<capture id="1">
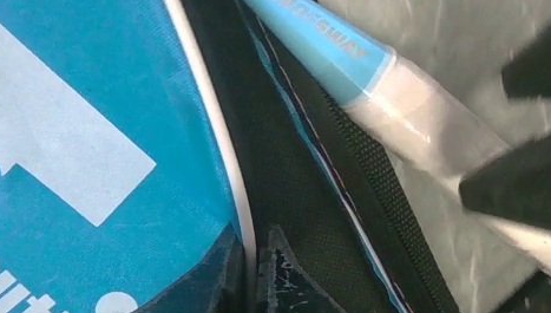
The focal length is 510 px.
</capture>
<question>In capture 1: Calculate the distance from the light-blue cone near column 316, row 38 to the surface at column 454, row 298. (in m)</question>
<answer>about 0.120 m</answer>
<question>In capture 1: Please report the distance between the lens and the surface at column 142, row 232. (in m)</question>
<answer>about 0.147 m</answer>
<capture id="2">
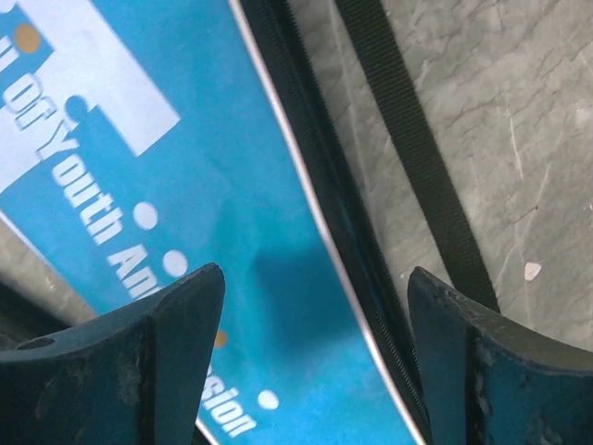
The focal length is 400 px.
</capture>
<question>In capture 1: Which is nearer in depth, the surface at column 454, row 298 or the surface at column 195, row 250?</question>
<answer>the surface at column 195, row 250</answer>
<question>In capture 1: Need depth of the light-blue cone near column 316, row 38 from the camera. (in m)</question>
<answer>about 0.146 m</answer>
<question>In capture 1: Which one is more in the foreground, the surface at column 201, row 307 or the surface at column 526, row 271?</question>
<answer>the surface at column 201, row 307</answer>
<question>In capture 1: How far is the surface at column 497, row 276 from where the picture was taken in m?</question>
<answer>about 0.204 m</answer>
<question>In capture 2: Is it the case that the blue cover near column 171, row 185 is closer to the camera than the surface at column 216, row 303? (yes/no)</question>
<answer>no</answer>
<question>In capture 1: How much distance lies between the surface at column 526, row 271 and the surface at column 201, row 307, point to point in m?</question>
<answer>about 0.171 m</answer>
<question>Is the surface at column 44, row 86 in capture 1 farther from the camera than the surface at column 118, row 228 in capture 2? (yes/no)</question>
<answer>no</answer>
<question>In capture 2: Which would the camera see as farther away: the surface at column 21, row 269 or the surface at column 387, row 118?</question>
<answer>the surface at column 21, row 269</answer>
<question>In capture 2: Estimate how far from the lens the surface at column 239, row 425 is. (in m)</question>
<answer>about 0.195 m</answer>
